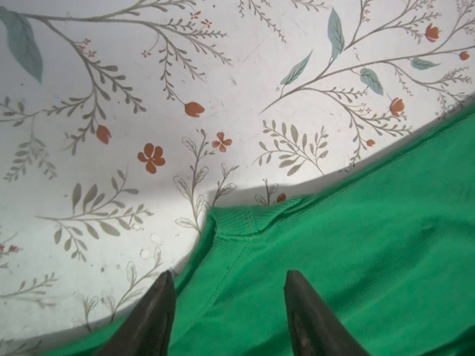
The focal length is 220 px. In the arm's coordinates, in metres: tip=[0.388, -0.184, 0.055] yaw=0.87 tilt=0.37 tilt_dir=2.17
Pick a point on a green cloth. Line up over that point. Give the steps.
Green cloth: pixel (425, 247)
Going straight down, the gripper lands at: (225, 239)
Offset right in the image ≈ 0.158 m
Offset up in the image ≈ -0.023 m
Image right, in the arm's axes = (cos(yaw), sin(yaw)) = (cos(0.87), sin(0.87)) = (0.645, 0.764)
Image up, in the arm's axes = (-sin(yaw), cos(yaw)) = (-0.764, 0.645)
Move = offset right × image right + offset up × image up = 0.158 × (0.645, 0.764) + (-0.023) × (-0.764, 0.645) = (0.119, 0.106) m
Target = tip + move = (0.388, -0.184) + (0.119, 0.106) = (0.507, -0.078) m
Length of the move = √(0.119² + 0.106²) = 0.159 m
Lined up already (within 0.02 m)? 0.159 ≥ 0.02, so no
